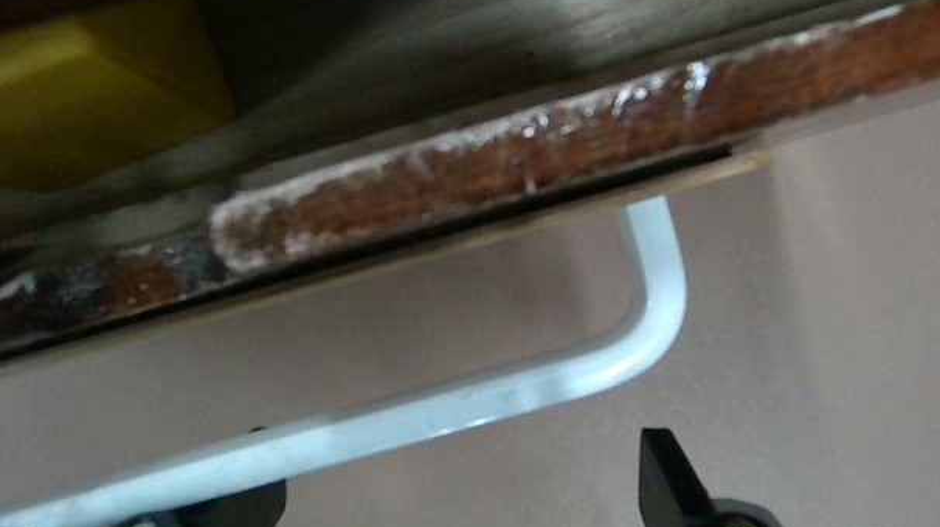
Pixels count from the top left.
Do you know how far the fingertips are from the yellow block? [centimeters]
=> 13.3 cm.
